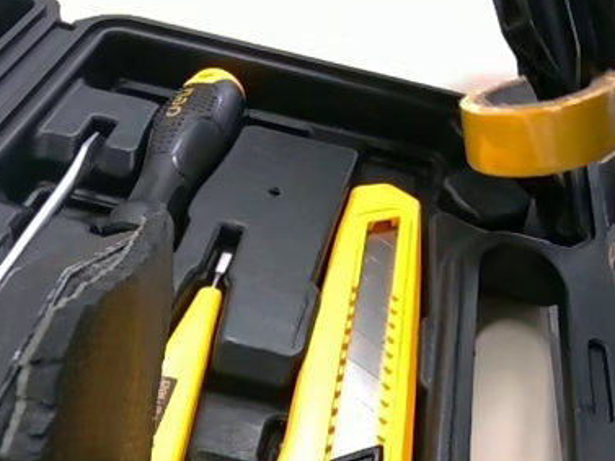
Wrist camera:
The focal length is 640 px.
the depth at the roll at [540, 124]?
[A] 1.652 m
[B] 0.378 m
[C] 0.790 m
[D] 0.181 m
[D]
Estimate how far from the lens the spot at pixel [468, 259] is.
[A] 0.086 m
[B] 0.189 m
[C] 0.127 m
[B]
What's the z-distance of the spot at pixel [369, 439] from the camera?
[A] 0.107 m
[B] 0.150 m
[B]
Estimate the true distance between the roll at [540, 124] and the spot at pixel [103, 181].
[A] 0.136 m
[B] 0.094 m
[A]
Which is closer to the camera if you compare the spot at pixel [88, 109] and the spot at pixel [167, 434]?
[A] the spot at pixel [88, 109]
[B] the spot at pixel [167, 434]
[B]
